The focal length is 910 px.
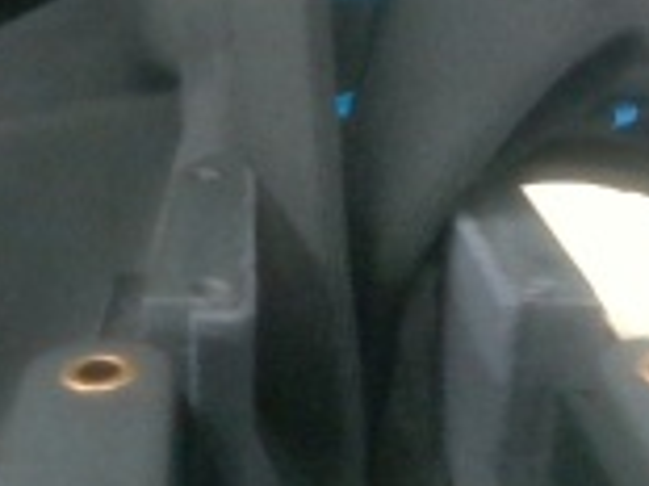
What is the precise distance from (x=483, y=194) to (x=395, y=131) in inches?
0.45

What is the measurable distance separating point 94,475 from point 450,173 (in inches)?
1.80

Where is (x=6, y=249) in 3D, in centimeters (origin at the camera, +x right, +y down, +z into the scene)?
(-5.3, 0.1, 14.7)

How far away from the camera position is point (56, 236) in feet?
0.49

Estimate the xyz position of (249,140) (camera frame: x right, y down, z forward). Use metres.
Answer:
(-0.008, -0.011, 0.096)

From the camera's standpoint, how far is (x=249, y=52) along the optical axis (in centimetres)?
9.6

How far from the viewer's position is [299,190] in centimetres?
9.1

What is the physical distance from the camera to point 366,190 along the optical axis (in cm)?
9.6

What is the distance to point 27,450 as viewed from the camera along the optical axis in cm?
6.2

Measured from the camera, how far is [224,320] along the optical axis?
0.07 m

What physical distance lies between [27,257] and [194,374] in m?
0.08

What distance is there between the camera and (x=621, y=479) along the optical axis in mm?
66

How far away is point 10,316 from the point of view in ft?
0.47

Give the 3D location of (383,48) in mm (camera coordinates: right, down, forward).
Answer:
(6, -21, 99)

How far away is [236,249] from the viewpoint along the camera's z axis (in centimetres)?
8.1
